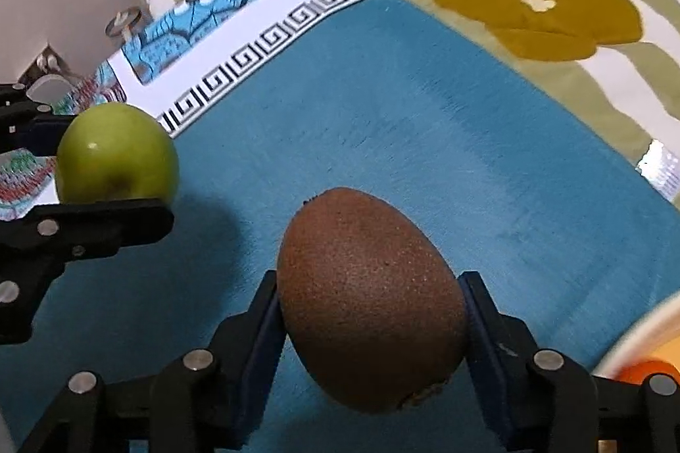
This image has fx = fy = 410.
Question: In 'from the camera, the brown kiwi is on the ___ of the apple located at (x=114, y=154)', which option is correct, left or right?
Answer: right

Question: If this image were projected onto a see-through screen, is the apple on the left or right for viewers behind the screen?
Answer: right

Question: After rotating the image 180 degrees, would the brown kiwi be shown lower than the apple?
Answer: no

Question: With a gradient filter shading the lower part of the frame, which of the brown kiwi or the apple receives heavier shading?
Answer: the brown kiwi

